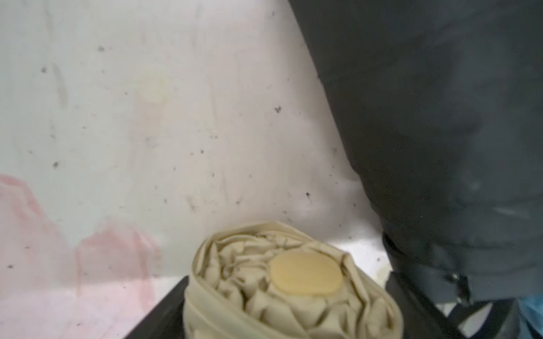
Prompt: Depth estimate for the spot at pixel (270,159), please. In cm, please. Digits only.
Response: 9.3

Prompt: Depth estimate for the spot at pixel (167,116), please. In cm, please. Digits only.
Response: 8.6

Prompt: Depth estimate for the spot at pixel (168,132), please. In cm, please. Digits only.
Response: 8.8

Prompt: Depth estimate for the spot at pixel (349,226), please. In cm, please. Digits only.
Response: 10.4

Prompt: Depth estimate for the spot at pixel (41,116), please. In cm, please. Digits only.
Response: 8.5

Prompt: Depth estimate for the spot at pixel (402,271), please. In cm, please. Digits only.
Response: 8.4

